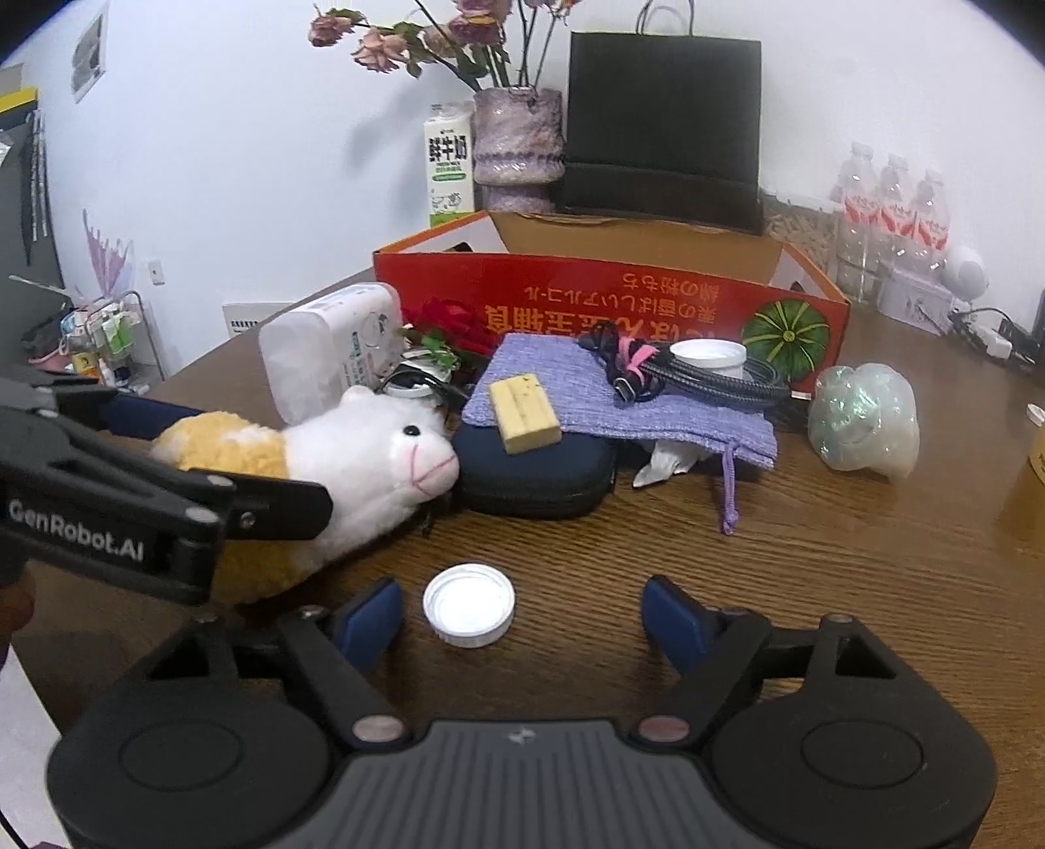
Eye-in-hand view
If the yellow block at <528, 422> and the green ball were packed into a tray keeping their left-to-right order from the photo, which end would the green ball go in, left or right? right
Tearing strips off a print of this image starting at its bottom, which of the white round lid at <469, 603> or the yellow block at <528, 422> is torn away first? the white round lid
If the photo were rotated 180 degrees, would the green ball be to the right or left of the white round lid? left
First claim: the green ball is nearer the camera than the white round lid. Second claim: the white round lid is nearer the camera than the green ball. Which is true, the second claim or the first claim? the second claim
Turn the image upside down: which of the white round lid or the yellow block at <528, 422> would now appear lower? the yellow block
